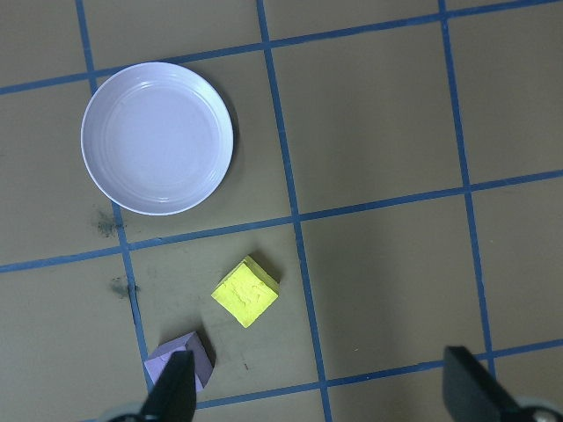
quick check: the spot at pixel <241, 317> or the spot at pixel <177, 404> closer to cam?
The spot at pixel <177, 404>.
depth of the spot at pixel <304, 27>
55.2cm.
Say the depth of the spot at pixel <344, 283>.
56.9cm.
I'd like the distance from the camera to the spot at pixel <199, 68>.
55.3cm.
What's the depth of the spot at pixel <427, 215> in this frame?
56.6cm.
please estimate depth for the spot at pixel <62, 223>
56.1cm.
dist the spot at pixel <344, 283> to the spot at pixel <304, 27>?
35.6cm.
